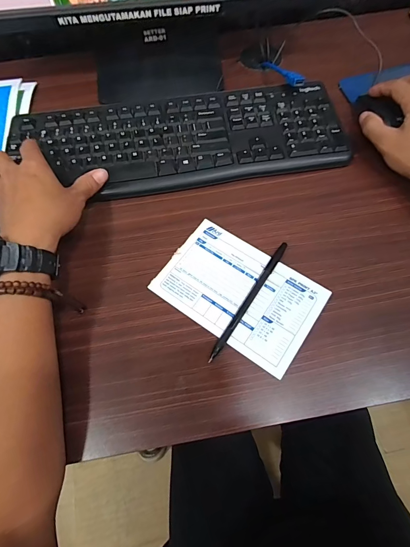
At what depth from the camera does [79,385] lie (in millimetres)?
292

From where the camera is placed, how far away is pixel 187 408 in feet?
0.928

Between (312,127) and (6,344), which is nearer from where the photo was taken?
(6,344)

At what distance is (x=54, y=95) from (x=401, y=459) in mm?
1270

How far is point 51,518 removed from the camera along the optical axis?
0.237 metres

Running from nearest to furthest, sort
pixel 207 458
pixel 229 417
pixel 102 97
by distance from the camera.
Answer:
pixel 229 417
pixel 102 97
pixel 207 458

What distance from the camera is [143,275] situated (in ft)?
1.109

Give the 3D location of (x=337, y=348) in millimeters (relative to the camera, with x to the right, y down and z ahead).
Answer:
(130, 74, 301)

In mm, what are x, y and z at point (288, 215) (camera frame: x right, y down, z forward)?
(98, -68, 360)

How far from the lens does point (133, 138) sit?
39.7cm

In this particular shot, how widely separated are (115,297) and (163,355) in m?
0.082

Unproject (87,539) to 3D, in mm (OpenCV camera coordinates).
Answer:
(-326, 741, 854)

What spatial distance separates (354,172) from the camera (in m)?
0.383

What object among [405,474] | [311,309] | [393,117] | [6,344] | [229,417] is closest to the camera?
[6,344]

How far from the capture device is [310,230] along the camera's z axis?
354mm

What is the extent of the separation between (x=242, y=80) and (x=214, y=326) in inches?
15.70

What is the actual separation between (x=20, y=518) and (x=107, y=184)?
0.321 metres

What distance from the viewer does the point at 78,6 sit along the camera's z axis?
15.53 inches

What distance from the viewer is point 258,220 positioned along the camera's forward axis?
358 millimetres

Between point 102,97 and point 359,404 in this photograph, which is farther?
point 102,97

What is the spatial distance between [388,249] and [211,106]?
29.1cm

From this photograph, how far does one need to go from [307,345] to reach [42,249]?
0.262 m

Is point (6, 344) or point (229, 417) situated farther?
point (229, 417)
